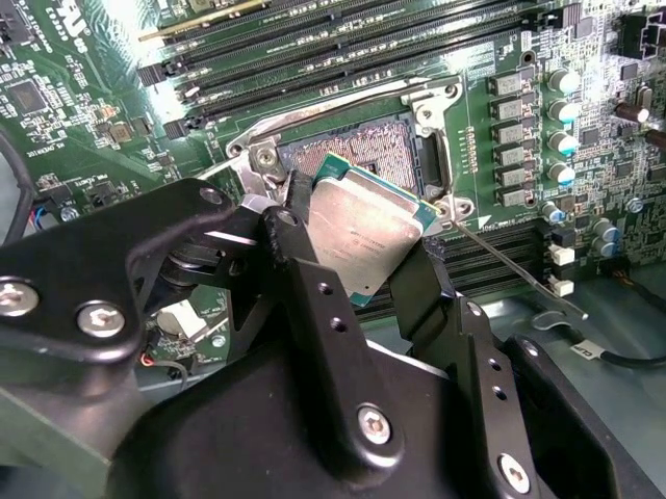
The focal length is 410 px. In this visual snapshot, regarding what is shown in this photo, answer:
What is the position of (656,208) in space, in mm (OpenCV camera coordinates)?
(161, -19, 202)

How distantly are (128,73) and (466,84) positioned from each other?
13.7cm

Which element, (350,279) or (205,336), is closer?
(350,279)

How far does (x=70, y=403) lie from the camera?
0.06 m

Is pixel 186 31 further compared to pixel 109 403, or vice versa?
pixel 186 31

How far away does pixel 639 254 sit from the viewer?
21.6 cm

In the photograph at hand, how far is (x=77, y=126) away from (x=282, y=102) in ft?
0.29

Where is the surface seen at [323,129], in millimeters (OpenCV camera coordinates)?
(-4, -50, 175)

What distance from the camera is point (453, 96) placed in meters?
0.17

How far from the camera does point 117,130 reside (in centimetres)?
17.2

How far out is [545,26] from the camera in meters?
0.15

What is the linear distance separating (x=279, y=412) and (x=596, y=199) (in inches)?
7.73

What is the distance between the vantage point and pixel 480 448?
71 mm

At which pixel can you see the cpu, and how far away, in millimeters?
(366,228), 144 millimeters

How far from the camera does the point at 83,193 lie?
0.619 feet

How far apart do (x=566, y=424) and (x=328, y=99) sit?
0.453 ft

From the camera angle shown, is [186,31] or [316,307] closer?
[316,307]

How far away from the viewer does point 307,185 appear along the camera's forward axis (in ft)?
0.47
